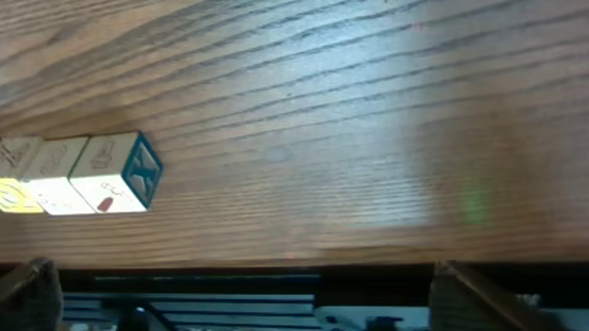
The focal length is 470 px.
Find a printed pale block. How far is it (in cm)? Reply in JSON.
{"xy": [45, 179], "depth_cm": 23.6}
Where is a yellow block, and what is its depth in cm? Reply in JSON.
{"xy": [6, 192], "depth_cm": 25.2}
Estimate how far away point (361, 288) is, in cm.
29.1
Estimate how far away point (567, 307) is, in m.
0.260
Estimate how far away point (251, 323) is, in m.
0.343
